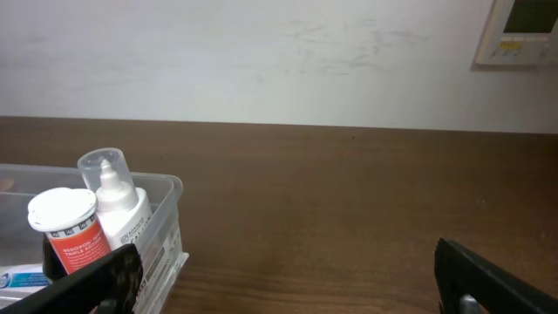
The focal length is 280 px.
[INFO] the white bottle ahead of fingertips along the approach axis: 4.2 inches
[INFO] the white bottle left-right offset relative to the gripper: 4.7 inches left
